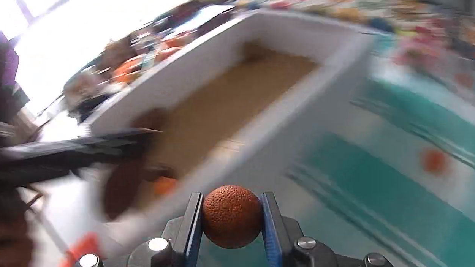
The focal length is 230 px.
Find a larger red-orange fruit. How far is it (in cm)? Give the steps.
Position in the image: (232, 211)
Edges: (232, 185), (232, 248)
Size in pixels = 248 - 185 = 63 px
True size ~ 3.1 cm
Depth = focal length * true size / size in pixels = 230 * 3.1 / 63 = 11.3 cm
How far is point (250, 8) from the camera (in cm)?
111.0
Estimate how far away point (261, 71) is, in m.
0.47
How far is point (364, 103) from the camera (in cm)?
33.8
